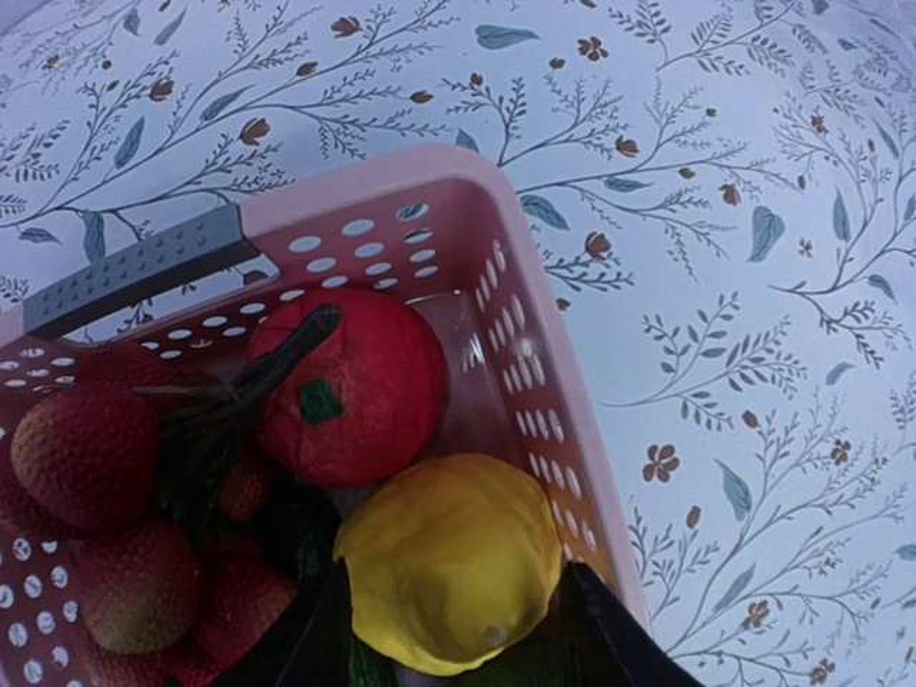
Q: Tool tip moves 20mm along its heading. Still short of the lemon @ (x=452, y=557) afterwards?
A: nope
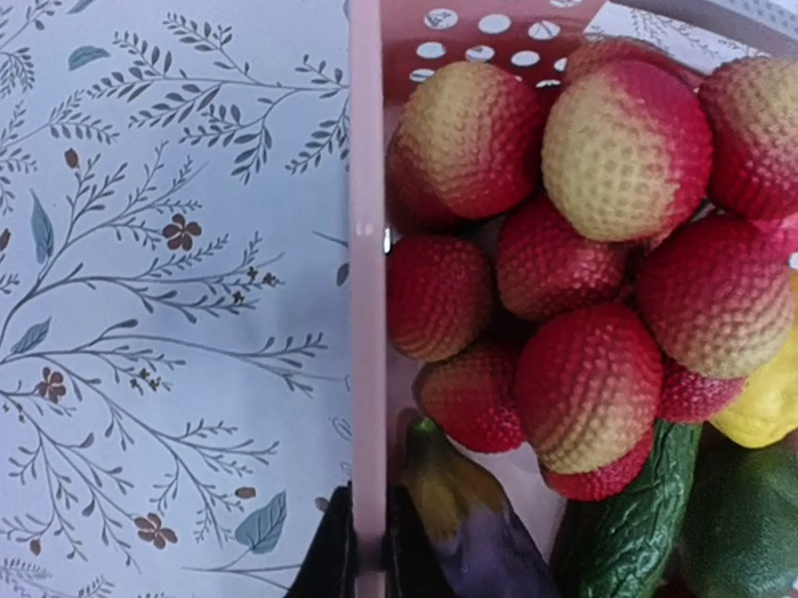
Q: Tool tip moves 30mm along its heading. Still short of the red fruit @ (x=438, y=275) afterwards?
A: yep
